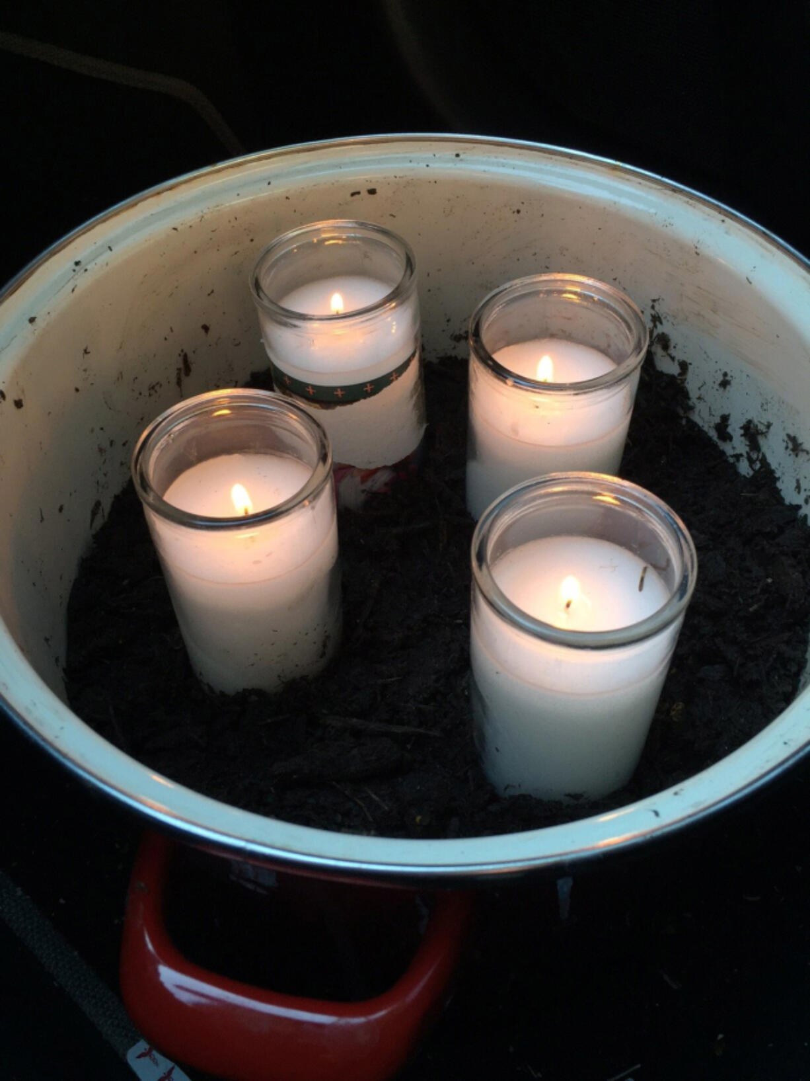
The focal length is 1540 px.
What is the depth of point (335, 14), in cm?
66.0
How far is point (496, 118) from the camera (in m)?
0.653
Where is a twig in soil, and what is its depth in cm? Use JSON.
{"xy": [377, 725], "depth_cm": 46.1}
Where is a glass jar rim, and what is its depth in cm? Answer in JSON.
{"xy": [610, 496], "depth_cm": 45.0}
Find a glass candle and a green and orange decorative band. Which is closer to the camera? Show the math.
Glass candle: pixel (575, 629), depth ≈ 42.1 cm
Green and orange decorative band: pixel (340, 391), depth ≈ 49.3 cm
Comparison: 42.1 < 49.3
Answer: glass candle
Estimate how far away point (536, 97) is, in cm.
64.1
